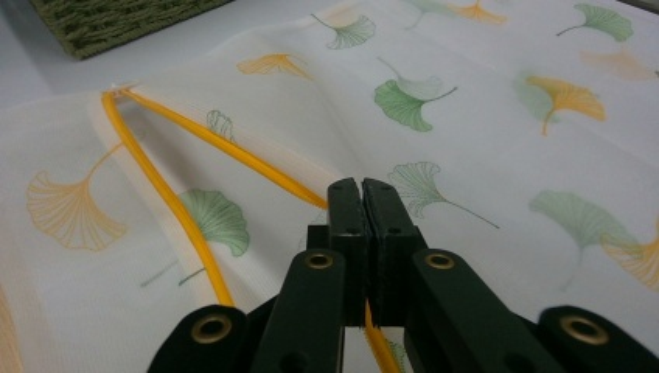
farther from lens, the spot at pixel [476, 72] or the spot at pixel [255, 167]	the spot at pixel [476, 72]
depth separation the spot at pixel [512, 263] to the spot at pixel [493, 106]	0.06 metres
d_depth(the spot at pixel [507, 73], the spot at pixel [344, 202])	0.15 metres
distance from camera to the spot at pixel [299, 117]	0.22 metres
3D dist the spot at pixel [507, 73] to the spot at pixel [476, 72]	0.02 metres
